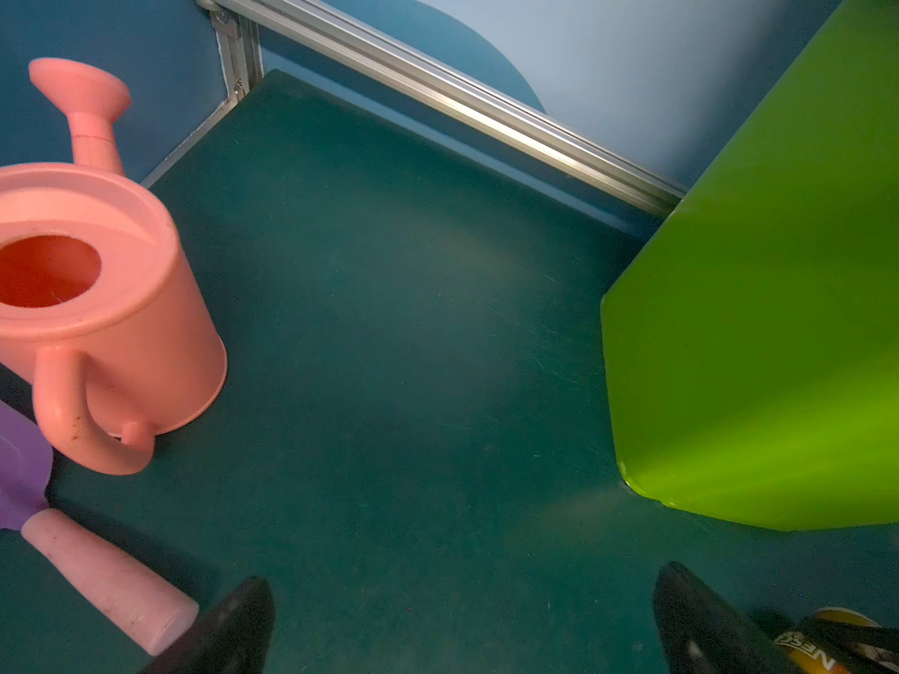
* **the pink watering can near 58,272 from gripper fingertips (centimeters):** 23.7
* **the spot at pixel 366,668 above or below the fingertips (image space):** below
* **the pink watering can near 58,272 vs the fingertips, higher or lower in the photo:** higher
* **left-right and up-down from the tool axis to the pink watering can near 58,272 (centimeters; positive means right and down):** [-19.4, -4.6]
